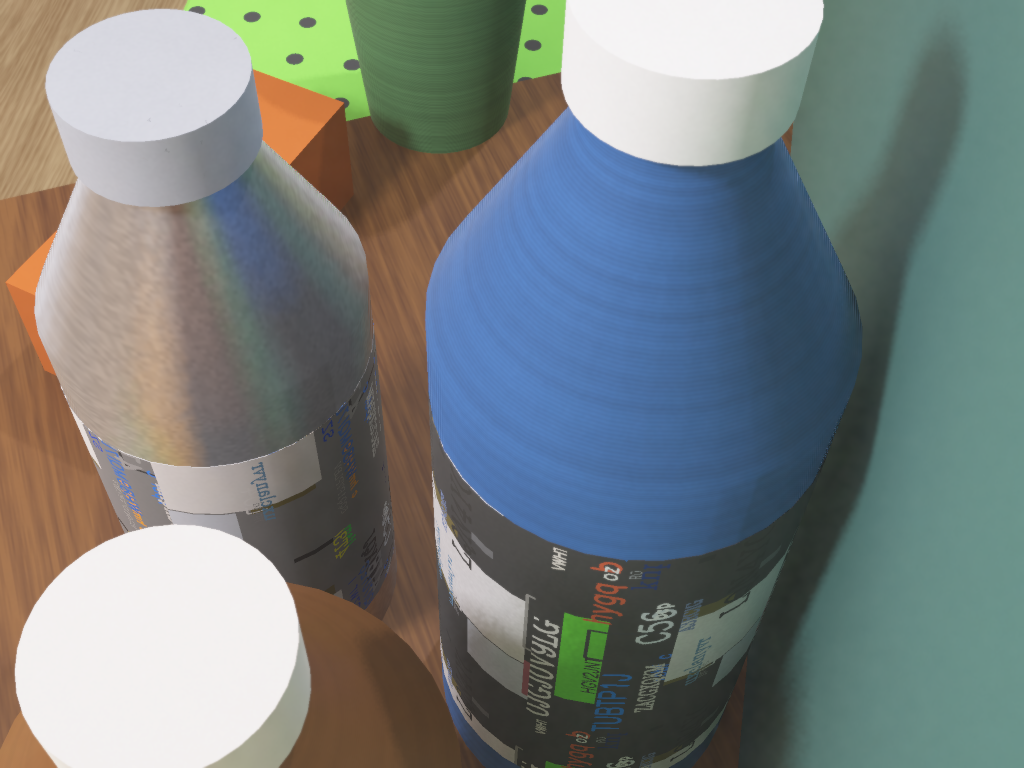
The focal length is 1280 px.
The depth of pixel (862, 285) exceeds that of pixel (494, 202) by 4.4 centimeters.
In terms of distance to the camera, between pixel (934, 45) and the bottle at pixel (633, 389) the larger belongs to pixel (934, 45).
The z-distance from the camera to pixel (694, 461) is 17.4 centimeters.
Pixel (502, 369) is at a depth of 17.7 centimeters.
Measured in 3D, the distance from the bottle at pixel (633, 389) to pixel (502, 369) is 1.9 centimeters.
